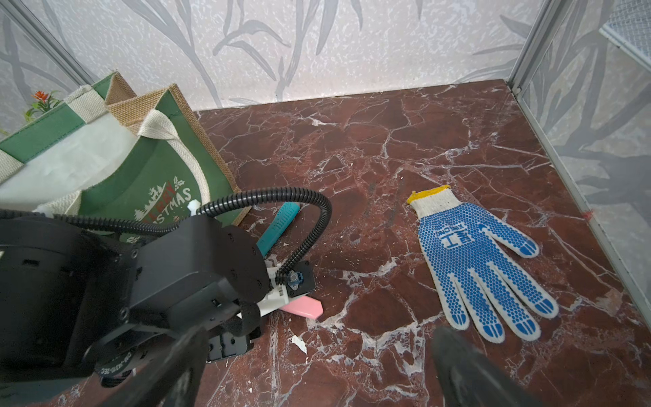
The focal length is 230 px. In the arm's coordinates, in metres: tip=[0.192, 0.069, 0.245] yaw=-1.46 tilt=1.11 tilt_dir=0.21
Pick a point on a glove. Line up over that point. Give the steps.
Glove: at (478, 276)
Spot straight below the gripper: (356, 371)
Offset right in the picture ~ 0.176 m
Offset up in the picture ~ 0.100 m
Picture right, in the arm's axes = (cos(yaw), sin(yaw)) = (cos(-1.46), sin(-1.46)) = (0.111, -0.994)
Picture up, in the arm's axes = (-sin(yaw), cos(yaw)) = (0.994, 0.111)
Move = offset right * picture right + offset up * picture up = 0.176 * (0.111, -0.994) + 0.100 * (0.994, 0.111) = (0.119, -0.164) m
Target = tip + move = (0.192, 0.069) + (0.119, -0.164) = (0.311, -0.095) m
Length of the move = sqrt(0.119**2 + (-0.164)**2) = 0.203 m
Lined up to begin with (within 0.02 m)? 0.203 >= 0.02, so no
